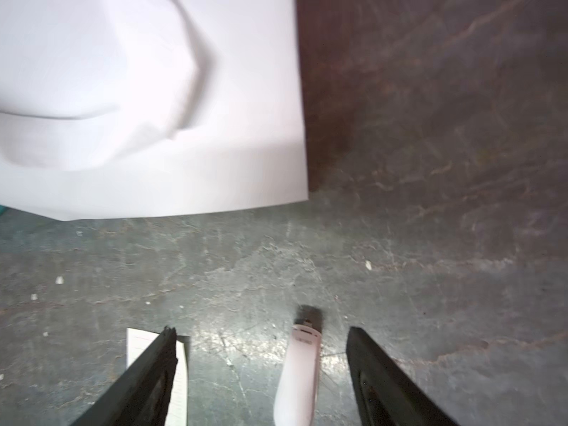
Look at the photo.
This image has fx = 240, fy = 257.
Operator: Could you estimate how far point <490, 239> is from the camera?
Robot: about 6.7 inches
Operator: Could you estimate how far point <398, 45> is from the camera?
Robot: about 7.1 inches
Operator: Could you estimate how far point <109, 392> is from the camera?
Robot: about 2.4 inches
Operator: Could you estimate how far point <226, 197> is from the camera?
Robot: about 6.4 inches
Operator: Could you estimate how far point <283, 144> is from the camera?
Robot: about 4.4 inches
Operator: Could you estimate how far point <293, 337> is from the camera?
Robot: about 6.8 inches
